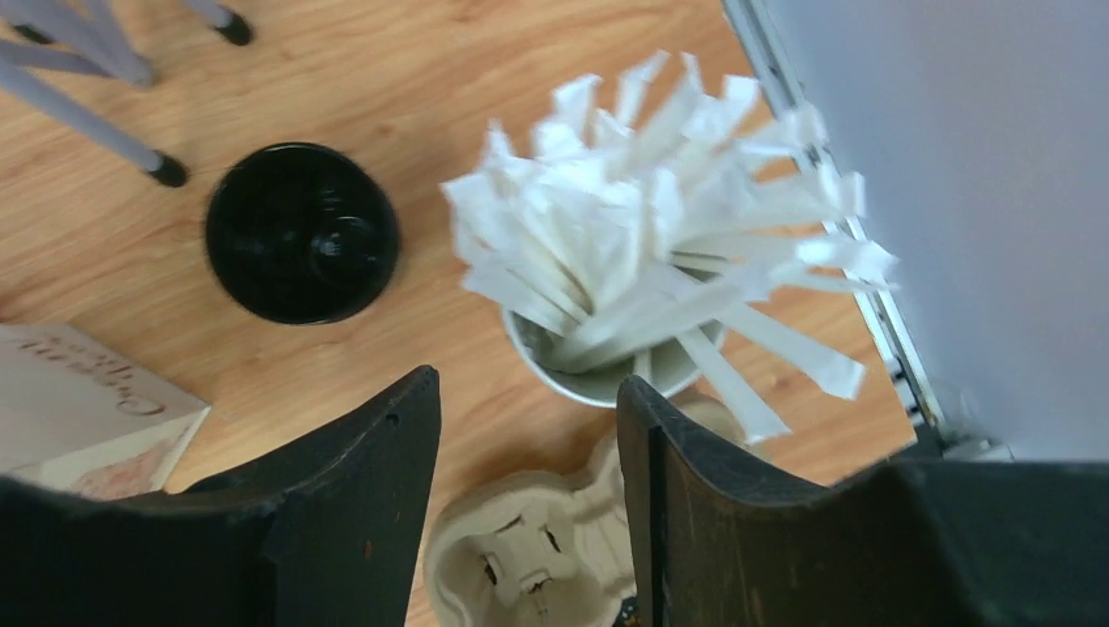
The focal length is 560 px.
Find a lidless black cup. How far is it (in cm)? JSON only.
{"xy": [302, 235], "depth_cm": 34.0}
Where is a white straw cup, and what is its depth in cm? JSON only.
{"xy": [590, 385], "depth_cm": 26.4}
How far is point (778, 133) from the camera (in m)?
0.197
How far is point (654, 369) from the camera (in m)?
0.267
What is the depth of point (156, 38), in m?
0.377
